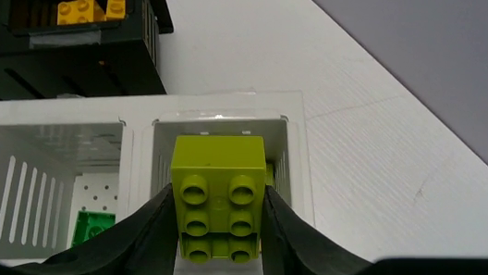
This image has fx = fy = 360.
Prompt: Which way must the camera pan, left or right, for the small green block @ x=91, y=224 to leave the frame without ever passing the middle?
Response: Right

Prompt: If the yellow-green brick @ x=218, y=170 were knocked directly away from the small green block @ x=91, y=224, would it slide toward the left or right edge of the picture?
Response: Right

